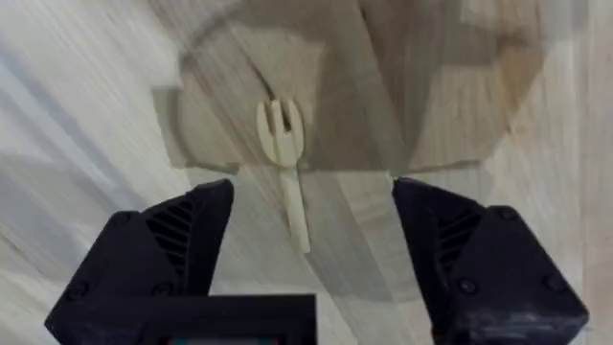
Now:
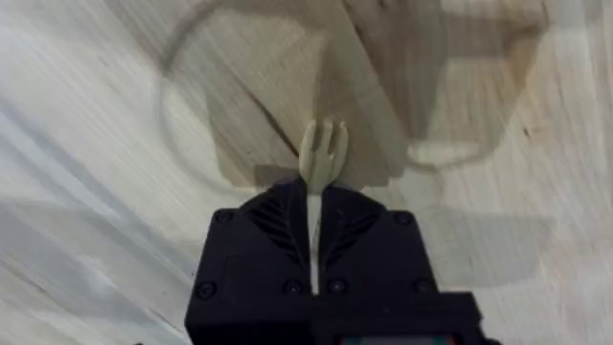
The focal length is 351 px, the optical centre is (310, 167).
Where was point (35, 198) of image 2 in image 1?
[22, 151]
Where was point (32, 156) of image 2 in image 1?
[24, 107]
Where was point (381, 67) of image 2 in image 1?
[382, 53]
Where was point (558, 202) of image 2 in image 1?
[532, 202]
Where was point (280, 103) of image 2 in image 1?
[281, 77]
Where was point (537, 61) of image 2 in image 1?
[526, 63]
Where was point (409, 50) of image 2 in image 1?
[409, 39]
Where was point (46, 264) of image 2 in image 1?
[24, 222]
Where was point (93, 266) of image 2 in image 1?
[73, 228]
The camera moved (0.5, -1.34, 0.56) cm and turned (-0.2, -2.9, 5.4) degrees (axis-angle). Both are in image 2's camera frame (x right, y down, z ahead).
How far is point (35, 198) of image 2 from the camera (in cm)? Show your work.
Match in image 1: (22, 151)
Lens distortion: small
Without the rotation = (22, 151) rotated by (0.2, 2.9, -5.4) degrees = (50, 176)
Disparity in y = 176 - 198 = -22 px
Pixels from centre = 176 - 167 = 9 px
Depth = (focal length × move down - pixels from centre × move ahead) / disparity = (351 × (-1.34) - 9 × 0.56) / (-22) = (-470.34 - 5.04) / (-22) = -475.38 / (-22) = 21.6 cm
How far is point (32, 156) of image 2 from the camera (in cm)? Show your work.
Match in image 1: (24, 107)
Lens distortion: small
Without the rotation = (24, 107) rotated by (0.2, 2.9, -5.4) degrees = (48, 133)
Disparity in y = 133 - 156 = -23 px
Pixels from centre = 133 - 167 = -34 px
Depth = (focal length × move down - pixels from centre × move ahead) / disparity = (351 × (-1.34) - (-34) × 0.56) / (-23) = (-470.34 - (-19.04)) / (-23) = -451.3 / (-23) = 19.6 cm
